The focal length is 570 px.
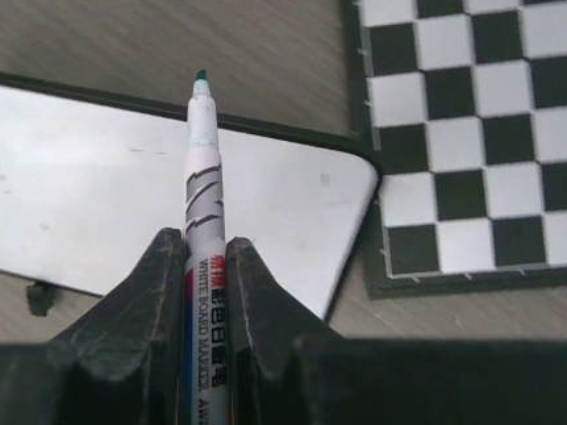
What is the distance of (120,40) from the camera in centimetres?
43.3

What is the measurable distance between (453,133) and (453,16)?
8.3 cm

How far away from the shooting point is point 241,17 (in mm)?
431

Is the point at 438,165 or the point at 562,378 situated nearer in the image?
the point at 562,378

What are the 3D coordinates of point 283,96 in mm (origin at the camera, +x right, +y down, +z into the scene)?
(-1, -88, 433)

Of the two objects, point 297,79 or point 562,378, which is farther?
point 297,79

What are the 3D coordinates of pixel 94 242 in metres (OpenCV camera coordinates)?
(-0.120, 0.019, 0.351)

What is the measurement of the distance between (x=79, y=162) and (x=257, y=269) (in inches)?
7.97

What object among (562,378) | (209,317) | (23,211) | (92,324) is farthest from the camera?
(23,211)

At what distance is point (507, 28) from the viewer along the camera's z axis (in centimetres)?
40.9

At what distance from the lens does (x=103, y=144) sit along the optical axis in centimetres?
27.3

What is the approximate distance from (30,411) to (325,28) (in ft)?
1.399

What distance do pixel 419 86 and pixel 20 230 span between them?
0.292m

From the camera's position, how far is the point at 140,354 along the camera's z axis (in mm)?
71

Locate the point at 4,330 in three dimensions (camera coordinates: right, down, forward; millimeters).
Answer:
(-226, 96, 443)

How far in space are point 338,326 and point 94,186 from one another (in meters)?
0.221

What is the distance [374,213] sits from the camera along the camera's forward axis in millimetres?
416

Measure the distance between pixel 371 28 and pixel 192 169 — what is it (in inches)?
12.02

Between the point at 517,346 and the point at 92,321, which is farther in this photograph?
the point at 92,321

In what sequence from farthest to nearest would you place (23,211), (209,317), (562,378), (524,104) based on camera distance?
(524,104), (23,211), (209,317), (562,378)

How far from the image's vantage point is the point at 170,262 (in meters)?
0.119

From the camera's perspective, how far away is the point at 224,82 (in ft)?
1.420

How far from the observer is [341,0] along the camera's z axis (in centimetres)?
42.9
